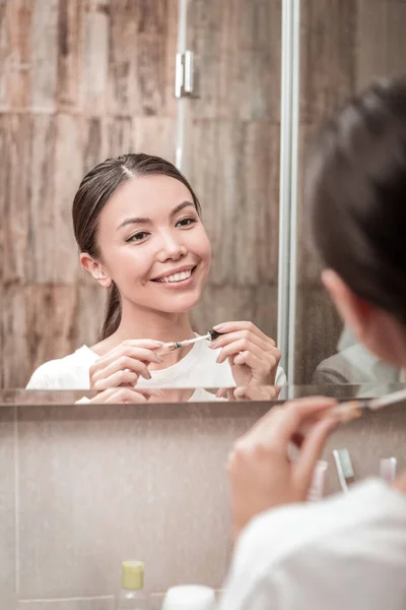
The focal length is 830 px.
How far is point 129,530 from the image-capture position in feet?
3.46

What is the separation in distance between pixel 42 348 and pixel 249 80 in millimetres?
425

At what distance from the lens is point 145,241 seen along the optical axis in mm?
1028

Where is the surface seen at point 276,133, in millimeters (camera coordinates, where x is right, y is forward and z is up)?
(95, 1075, 221)

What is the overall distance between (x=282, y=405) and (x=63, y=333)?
31 cm

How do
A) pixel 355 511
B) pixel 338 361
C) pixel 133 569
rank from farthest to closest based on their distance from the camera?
pixel 338 361 > pixel 133 569 > pixel 355 511

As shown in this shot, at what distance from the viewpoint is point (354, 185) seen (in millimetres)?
508

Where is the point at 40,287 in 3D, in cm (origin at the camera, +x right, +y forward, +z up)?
(-19, 99, 2)

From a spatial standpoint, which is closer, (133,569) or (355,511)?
(355,511)

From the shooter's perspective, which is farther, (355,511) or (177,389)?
(177,389)

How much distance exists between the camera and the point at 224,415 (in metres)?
1.09

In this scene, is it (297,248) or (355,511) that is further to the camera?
(297,248)

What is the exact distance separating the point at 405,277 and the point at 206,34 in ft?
2.07

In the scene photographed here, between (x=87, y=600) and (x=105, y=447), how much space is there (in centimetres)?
19

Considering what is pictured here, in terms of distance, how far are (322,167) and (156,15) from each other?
0.56 metres

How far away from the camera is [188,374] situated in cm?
105

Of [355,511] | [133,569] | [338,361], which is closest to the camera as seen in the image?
[355,511]

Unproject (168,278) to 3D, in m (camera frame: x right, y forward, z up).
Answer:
(-0.04, 1.04, 0.03)

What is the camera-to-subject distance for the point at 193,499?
1.08m

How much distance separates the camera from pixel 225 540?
42.9 inches

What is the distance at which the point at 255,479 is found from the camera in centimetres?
63

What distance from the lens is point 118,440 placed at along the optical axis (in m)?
1.05

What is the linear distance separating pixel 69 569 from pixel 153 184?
492 mm
